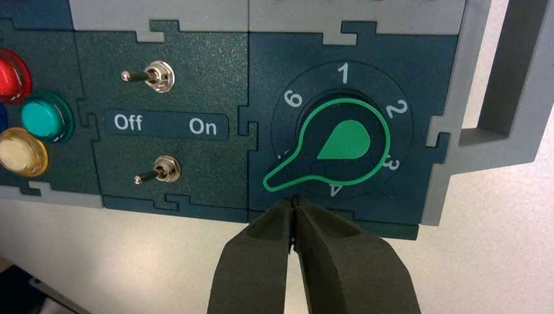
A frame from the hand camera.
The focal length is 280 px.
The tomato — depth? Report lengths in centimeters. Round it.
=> Can't see any tomato.
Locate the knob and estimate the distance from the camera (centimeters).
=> x=353, y=140, 13 centimeters
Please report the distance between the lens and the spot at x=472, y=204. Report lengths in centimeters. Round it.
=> 24 centimeters.
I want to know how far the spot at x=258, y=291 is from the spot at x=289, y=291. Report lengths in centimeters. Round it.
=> 24 centimeters.
